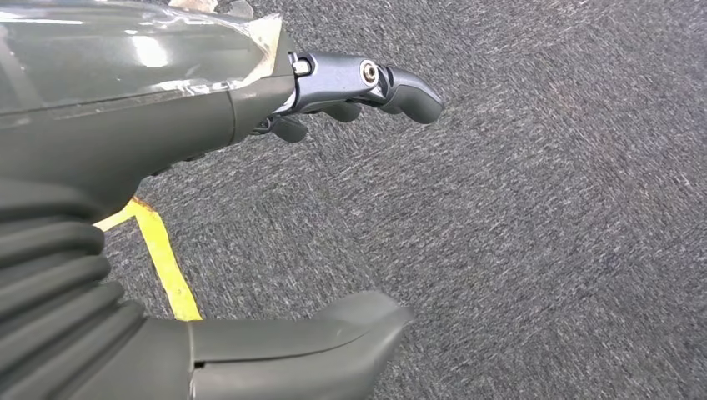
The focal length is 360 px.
Quick sanity check: the spot at pixel (585, 239) more than 60 centimetres out from the camera? True or false? Answer: False
Estimate how far from the lens the spot at pixel (183, 200) is. Round it. Say it as you would aloud. Answer: Forty-three centimetres
Quick one: depth of the spot at pixel (567, 267)? Round it. Say it as you would aloud. Answer: Forty-seven centimetres
